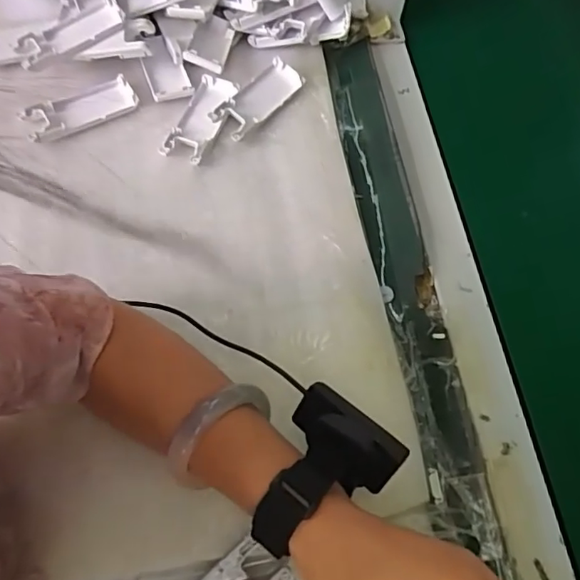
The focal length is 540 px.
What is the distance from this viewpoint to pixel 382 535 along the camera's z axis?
0.871 feet

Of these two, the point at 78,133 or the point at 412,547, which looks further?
the point at 78,133

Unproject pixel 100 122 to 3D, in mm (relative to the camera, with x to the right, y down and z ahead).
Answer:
(-176, -155, 503)

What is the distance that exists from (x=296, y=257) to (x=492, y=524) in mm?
245

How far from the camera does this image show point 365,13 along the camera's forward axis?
22.22 inches

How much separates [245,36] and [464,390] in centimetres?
40.2

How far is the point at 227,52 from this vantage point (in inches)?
22.34

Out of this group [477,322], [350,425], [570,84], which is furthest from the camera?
[570,84]

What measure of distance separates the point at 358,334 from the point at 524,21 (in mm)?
710

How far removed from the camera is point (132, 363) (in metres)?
0.330

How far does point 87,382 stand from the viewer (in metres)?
0.329

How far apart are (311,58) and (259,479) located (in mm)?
440

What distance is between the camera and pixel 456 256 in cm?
46.9

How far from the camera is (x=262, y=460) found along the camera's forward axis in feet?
0.994

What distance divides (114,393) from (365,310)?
20.2 cm

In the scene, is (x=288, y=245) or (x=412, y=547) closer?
(x=412, y=547)

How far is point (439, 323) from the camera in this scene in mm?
437

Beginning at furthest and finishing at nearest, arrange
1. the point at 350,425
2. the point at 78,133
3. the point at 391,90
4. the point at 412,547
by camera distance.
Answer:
the point at 391,90 > the point at 78,133 > the point at 350,425 > the point at 412,547

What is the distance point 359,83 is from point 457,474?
1.272ft

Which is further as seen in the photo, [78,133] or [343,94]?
[343,94]

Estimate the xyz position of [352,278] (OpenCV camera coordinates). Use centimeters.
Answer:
(5.1, -1.0, 44.7)

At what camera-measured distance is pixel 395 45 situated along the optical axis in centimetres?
57.9

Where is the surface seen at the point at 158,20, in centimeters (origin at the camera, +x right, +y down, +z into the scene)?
(-13.2, -27.0, 54.3)
